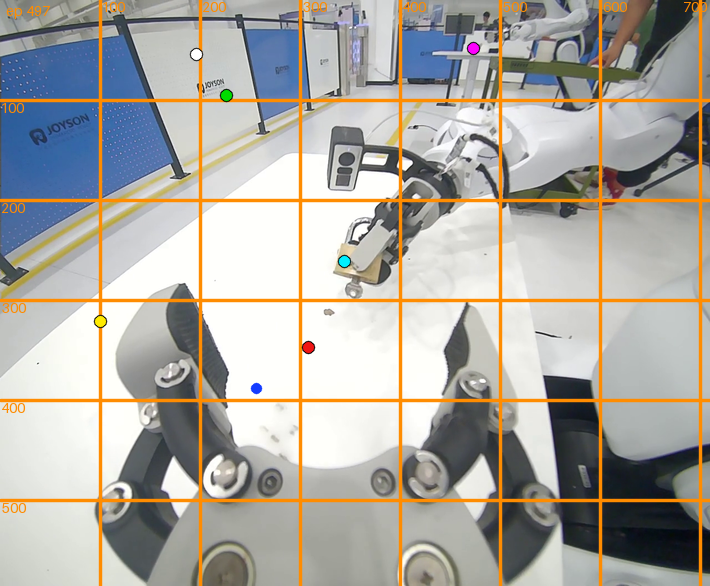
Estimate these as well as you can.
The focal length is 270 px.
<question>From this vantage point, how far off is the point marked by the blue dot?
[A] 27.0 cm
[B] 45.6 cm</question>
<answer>A</answer>
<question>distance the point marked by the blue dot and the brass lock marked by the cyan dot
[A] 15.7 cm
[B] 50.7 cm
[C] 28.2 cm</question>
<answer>A</answer>
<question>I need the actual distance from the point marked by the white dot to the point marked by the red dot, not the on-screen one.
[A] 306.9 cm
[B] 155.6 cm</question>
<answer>A</answer>
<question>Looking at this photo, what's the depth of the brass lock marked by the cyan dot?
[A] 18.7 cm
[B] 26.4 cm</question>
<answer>B</answer>
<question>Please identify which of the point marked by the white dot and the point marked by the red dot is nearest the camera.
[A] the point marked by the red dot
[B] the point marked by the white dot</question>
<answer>A</answer>
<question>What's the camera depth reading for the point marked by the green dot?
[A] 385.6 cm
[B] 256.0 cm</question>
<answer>B</answer>
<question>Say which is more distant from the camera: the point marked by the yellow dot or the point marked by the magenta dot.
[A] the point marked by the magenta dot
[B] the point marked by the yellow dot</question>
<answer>A</answer>
